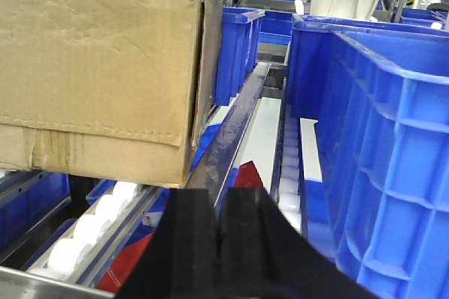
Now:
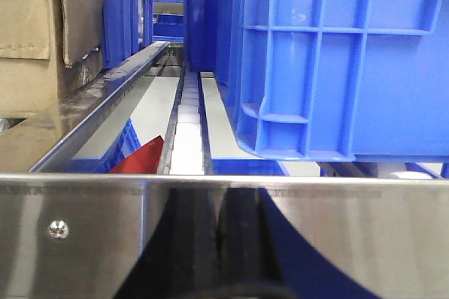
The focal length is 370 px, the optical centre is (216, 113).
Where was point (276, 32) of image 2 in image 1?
[390, 197]
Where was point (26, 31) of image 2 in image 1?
[166, 123]
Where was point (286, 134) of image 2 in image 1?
[386, 281]
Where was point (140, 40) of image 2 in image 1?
[245, 70]
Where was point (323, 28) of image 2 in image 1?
[437, 207]
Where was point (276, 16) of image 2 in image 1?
[392, 183]
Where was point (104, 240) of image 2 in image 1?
out of view
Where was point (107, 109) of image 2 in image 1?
[221, 191]
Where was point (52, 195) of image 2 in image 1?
out of view
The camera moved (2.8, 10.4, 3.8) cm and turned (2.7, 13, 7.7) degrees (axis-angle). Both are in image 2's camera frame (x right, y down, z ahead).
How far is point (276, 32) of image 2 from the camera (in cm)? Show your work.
Match in image 1: (390, 197)
Lens distortion: small
With the camera's turn undone = (390, 197) rotated by (-2.7, -13, -7.7) degrees = (307, 191)
Parallax in y = 191 - 32 = 159 px
Pixels from centre = 191 - 113 = 78 px
Depth = (focal length * move down - pixels from centre * move ahead) / parallax = (370 * 10.4 - 78 * 3.8) / 159 = (3848 - 296.4) / 159 = 3551.6 / 159 = 22.3 cm
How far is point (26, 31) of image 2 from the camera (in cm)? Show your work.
Match in image 1: (166, 123)
Lens distortion: small
With the camera's turn undone = (166, 123) rotated by (-2.7, -13, -7.7) degrees = (79, 155)
Parallax in y = 155 - 31 = 124 px
Pixels from centre = 155 - 113 = 42 px
Depth = (focal length * move down - pixels from centre * move ahead) / parallax = (370 * 10.4 - 42 * 3.8) / 124 = (3848 - 159.6) / 124 = 3688.4 / 124 = 29.7 cm
